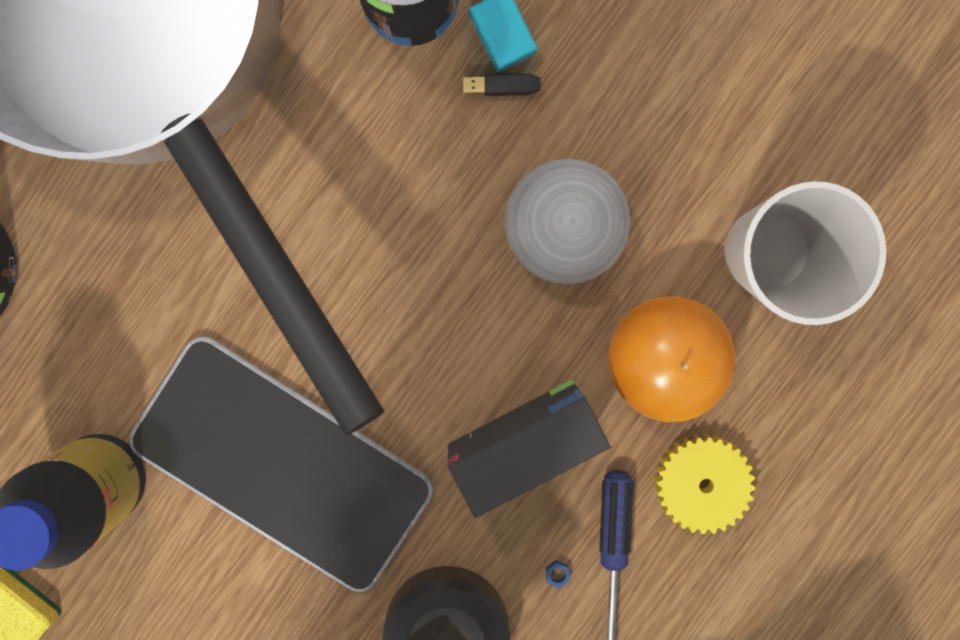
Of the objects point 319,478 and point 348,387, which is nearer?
point 348,387

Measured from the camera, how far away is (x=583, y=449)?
63.9 centimetres

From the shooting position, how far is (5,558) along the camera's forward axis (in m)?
0.572

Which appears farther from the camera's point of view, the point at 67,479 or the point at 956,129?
the point at 956,129

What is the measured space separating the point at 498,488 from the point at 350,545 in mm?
113

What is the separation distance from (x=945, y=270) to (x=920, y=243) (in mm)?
21

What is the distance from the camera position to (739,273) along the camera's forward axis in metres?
0.650

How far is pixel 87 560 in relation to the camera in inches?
28.00

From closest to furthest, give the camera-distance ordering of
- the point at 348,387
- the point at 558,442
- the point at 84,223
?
the point at 348,387
the point at 558,442
the point at 84,223

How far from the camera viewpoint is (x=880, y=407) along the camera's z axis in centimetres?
71.5

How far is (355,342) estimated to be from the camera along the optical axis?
0.706 m

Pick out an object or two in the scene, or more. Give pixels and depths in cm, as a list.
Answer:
- screwdriver (615,533): 70.0 cm
- phone (280,464): 70.1 cm

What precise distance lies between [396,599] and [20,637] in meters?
0.207

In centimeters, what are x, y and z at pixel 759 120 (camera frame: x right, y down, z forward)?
(15.7, -11.2, 70.2)

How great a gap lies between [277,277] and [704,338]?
8.75 inches

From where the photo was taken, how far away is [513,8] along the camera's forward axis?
673 mm

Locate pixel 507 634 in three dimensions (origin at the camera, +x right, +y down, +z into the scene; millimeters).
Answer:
(15, 172, 686)

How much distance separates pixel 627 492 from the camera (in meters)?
0.699
